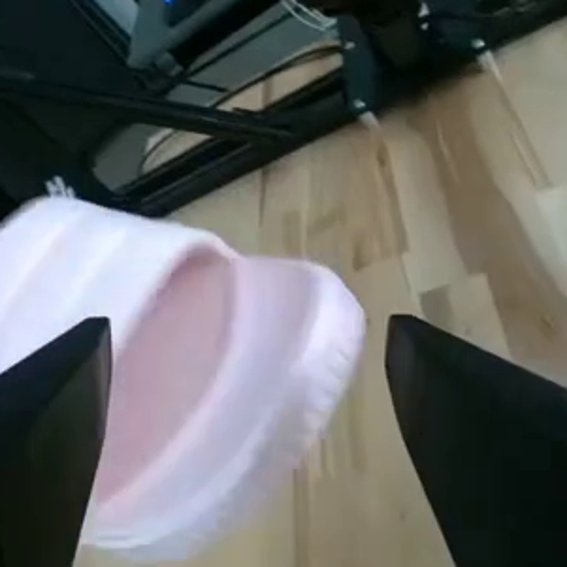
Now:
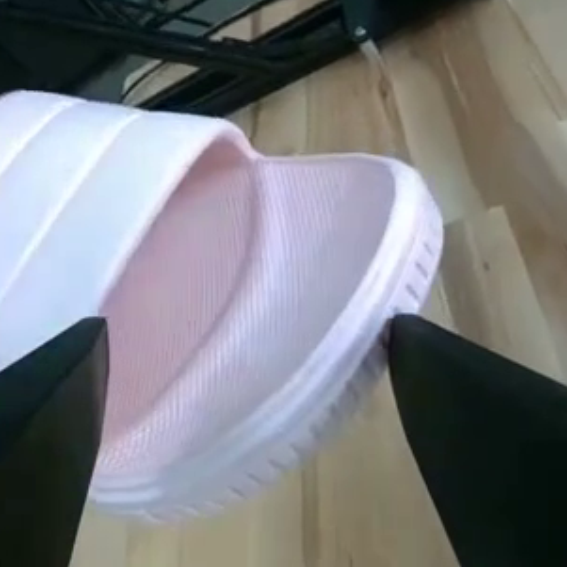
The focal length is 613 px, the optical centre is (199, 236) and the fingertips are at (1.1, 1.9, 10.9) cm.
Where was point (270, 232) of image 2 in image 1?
[241, 316]
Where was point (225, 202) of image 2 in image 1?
[206, 294]
